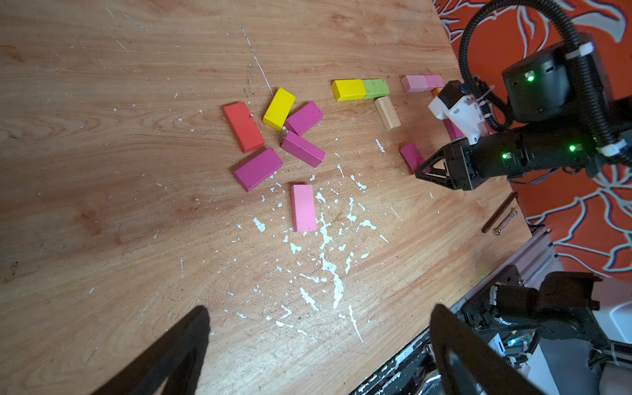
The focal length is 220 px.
Q: Tell me which way, left or right, the TCP should go for the bare wood block located at (388, 114).
A: Right.
Q: In the direction the gripper is pointing, how far off is the bare wood block located at (388, 114) (millimetres)?
A: Approximately 373 mm.
Q: up or down in the cam view to aim at the bare wood block located at (388, 114)
A: Up.
